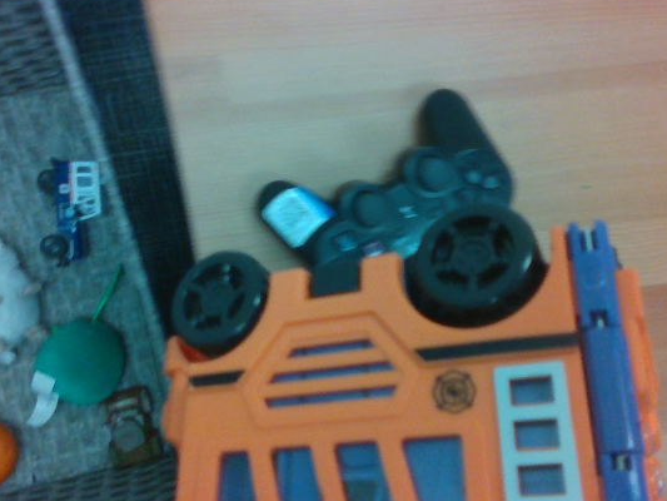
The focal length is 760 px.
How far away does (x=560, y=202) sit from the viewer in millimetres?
495

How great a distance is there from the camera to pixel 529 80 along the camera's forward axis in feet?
1.614

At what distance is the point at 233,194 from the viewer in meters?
0.471

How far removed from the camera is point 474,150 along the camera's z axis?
0.438 metres

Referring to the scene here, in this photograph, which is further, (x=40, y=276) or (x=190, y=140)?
(x=40, y=276)

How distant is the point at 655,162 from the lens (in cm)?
50.4

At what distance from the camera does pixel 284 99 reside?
18.73 inches

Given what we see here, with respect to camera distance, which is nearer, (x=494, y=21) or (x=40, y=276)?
(x=494, y=21)

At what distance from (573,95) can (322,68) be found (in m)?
0.163

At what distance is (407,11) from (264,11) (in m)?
0.090

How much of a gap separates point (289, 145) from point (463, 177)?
0.370ft

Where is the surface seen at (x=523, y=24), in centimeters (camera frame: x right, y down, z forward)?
(12.2, -14.5, 49.5)

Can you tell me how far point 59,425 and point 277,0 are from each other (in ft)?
2.022

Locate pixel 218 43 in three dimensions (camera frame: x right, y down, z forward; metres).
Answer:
(-0.071, -0.128, 0.470)

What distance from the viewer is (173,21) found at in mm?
465

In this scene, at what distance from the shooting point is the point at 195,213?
1.538 feet

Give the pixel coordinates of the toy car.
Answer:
[417,464]
